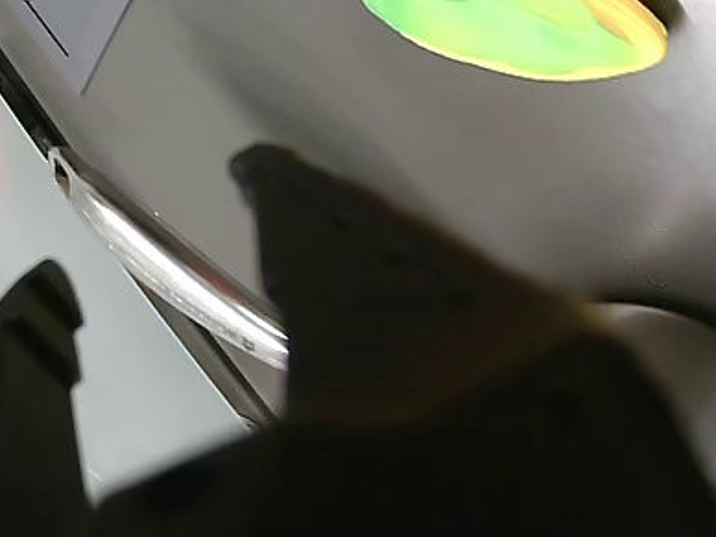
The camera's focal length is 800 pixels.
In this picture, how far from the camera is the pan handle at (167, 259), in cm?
About 34.8 centimetres.
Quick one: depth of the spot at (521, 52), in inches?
The spot at (521, 52) sits about 10.3 inches away.
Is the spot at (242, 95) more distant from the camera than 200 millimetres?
Yes
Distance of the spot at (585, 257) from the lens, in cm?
Around 34.2 centimetres.
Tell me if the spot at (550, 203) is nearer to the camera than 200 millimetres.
No
